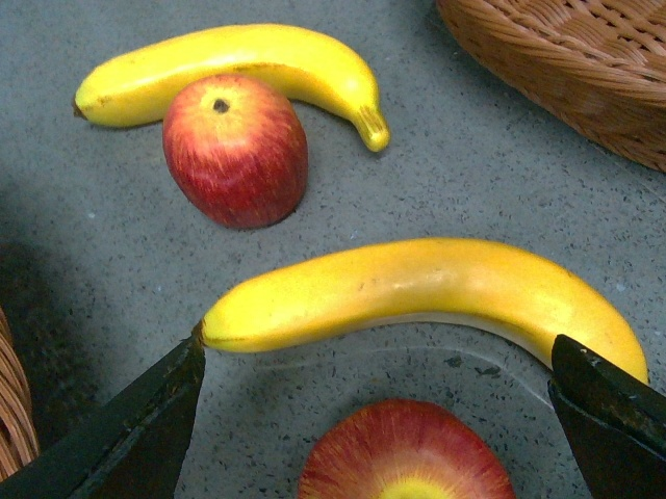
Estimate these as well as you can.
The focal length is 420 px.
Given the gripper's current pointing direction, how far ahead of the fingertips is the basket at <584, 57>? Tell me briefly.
The basket at <584, 57>: 13.1 centimeters.
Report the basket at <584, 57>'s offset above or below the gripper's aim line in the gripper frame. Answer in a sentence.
I'd say 5.4 centimeters up.
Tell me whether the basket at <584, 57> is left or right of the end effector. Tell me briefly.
Right, that's it.
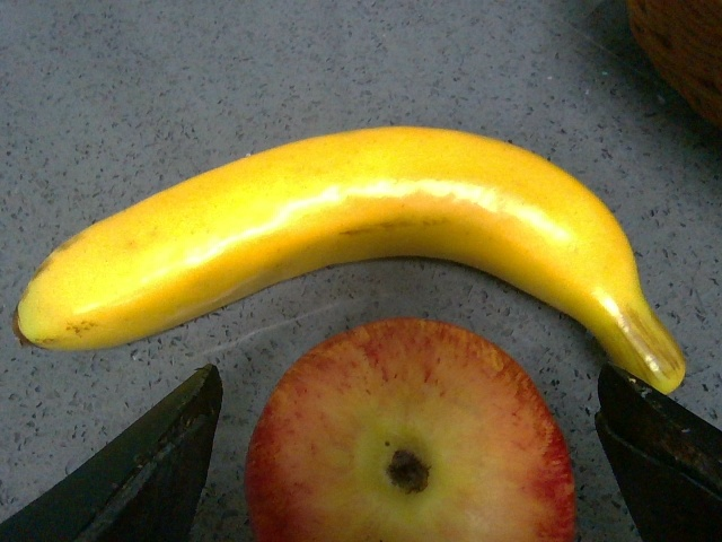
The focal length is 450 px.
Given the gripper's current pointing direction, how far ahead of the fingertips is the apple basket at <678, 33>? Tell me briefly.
The apple basket at <678, 33>: 11.3 centimeters.
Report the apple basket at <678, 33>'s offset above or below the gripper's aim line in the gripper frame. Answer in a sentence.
I'd say 6.5 centimeters up.
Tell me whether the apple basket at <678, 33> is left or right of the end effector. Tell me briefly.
Right, that's it.
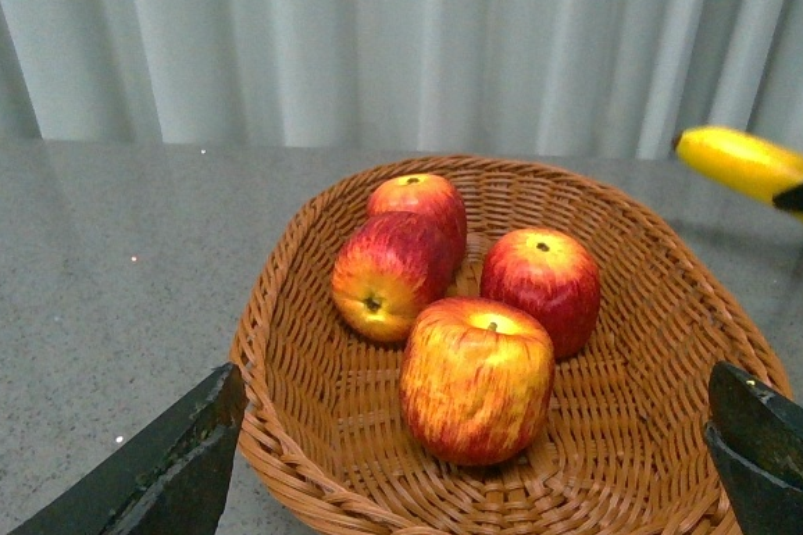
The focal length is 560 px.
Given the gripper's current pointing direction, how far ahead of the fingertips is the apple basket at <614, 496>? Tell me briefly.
The apple basket at <614, 496>: 7.7 centimeters.
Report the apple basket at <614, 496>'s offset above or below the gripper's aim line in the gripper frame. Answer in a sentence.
I'd say 14.0 centimeters down.
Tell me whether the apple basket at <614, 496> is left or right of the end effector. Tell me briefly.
Right, that's it.
